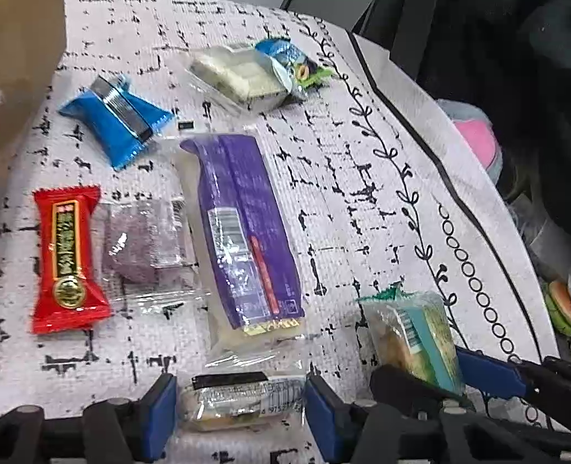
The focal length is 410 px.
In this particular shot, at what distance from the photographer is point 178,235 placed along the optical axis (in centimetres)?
18.3

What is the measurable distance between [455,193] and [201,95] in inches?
7.87

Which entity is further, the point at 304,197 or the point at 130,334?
the point at 304,197

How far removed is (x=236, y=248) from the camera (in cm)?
18.3

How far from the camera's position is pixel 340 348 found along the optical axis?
0.20m

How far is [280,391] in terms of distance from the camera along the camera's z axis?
139 millimetres

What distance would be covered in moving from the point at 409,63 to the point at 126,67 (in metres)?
0.24

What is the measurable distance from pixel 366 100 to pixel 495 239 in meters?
0.15

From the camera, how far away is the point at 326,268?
22.2 cm

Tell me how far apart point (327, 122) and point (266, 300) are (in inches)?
6.74

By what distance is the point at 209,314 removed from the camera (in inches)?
7.11

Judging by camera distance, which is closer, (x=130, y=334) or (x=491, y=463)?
(x=491, y=463)

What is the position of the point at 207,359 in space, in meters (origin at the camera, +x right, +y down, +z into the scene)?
(-0.034, 0.056, 0.175)

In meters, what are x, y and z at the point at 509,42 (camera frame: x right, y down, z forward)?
(0.197, -0.170, 0.292)

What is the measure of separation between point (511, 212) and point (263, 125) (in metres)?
0.27

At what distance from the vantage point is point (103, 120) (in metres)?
0.20

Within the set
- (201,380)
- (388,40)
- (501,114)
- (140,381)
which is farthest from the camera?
(388,40)

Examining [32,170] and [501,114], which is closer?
[32,170]

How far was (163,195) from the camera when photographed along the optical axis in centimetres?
21.5

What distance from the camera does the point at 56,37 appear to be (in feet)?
0.61

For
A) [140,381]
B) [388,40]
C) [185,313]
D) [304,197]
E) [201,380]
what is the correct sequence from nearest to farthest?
[201,380] < [140,381] < [185,313] < [304,197] < [388,40]

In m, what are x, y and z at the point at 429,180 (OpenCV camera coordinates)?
(0.111, -0.042, 0.301)

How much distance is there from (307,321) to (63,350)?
116mm
